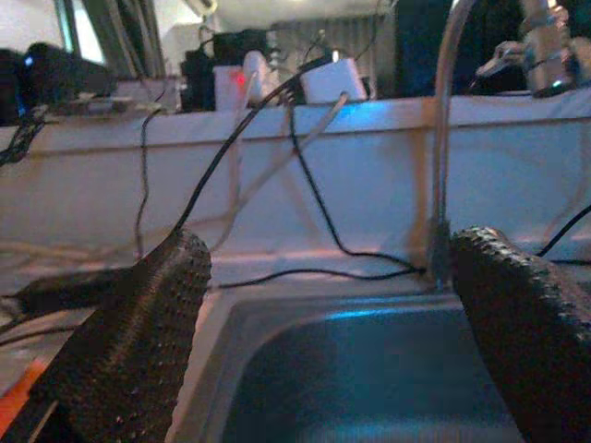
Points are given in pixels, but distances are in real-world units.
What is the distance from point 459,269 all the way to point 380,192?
387 millimetres

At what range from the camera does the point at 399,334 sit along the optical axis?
426 millimetres

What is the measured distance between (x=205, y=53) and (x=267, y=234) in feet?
0.850

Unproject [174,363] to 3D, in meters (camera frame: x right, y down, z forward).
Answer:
(-0.025, 0.028, 0.074)

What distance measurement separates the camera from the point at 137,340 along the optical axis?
0.203ft

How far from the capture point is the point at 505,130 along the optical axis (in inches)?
18.08

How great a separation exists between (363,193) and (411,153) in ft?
0.251

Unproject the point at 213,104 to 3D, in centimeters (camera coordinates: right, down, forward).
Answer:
(-11.5, -15.8, 50.4)

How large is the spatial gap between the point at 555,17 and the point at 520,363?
9.76 inches

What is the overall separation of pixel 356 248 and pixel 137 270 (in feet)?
1.433

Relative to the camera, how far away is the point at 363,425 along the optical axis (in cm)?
43.2

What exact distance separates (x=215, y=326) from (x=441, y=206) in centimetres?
29.1

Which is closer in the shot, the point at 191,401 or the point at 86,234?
the point at 191,401

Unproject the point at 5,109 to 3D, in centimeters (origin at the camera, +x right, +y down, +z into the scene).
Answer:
(-40.6, -15.5, 51.0)

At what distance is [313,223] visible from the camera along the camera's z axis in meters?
0.490

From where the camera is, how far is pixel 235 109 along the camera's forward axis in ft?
1.613

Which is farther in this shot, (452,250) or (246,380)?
(246,380)

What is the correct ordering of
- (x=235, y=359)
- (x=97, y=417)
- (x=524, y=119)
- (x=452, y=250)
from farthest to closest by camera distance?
(x=524, y=119)
(x=235, y=359)
(x=452, y=250)
(x=97, y=417)

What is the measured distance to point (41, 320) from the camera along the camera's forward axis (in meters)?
0.439

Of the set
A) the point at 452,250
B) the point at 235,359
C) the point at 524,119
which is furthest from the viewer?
the point at 524,119

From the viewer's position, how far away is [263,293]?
474 mm

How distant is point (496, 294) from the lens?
7.8 cm
